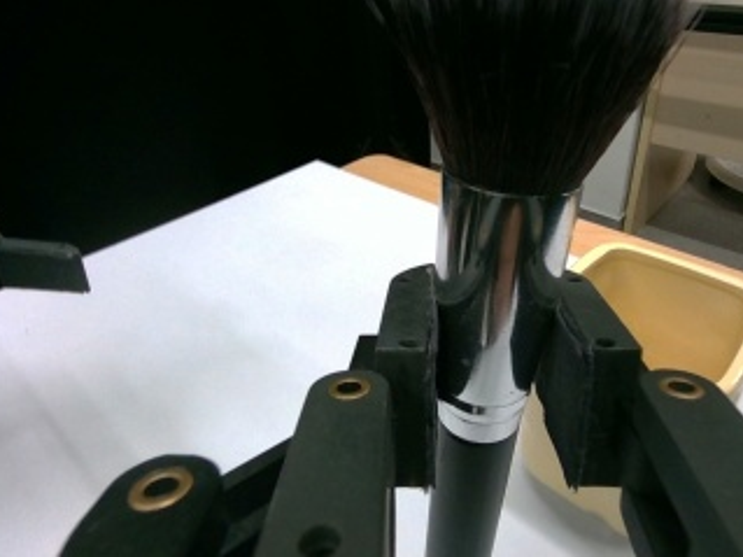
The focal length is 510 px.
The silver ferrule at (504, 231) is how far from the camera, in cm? about 7.6 centimeters
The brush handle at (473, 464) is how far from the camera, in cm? about 10.7 centimeters
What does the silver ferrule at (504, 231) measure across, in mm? about 19 millimeters
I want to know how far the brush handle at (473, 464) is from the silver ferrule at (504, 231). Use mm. about 56 millimeters
